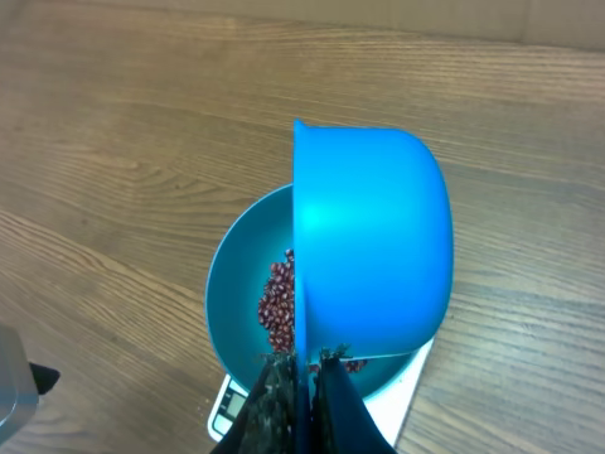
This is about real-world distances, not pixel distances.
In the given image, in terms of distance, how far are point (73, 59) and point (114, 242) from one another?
0.366m

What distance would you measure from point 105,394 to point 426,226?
17.02 inches

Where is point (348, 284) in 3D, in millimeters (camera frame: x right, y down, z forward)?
(10, 13, 91)

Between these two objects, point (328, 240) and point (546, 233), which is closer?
point (328, 240)

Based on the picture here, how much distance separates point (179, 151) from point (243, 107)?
0.097m

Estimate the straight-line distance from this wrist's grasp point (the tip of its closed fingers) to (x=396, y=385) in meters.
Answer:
0.250

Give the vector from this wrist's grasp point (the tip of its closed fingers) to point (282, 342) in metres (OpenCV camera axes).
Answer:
(-0.018, 0.060, 0.240)

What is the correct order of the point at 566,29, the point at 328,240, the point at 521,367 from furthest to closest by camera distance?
the point at 566,29 > the point at 521,367 > the point at 328,240

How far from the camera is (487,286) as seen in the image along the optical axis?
34.5 cm

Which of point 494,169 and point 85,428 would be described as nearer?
point 494,169

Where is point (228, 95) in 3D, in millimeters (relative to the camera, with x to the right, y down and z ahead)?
(-94, -169, 526)

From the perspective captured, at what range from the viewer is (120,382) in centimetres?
41.9

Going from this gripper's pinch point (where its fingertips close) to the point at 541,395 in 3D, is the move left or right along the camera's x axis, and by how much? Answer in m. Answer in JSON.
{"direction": "right", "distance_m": 0.179}

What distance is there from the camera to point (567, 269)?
33.0 cm

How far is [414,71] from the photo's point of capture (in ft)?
1.483

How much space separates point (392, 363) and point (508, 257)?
0.490ft

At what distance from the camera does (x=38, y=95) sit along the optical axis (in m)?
0.658

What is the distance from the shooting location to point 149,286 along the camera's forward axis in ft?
1.483

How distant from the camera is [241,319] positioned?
0.332 meters

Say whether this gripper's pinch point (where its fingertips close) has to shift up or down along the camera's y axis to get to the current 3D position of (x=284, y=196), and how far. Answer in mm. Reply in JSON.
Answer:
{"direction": "up", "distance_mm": 59}

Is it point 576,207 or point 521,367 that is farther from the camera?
point 576,207

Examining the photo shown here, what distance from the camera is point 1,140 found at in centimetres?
64.1

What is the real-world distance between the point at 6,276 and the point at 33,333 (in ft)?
0.326

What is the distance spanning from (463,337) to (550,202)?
0.144 m

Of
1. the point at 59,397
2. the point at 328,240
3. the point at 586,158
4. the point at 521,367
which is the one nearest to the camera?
the point at 328,240

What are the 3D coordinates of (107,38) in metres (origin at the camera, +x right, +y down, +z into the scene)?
(-0.312, -0.303, 0.660)

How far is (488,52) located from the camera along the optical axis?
43.1 centimetres
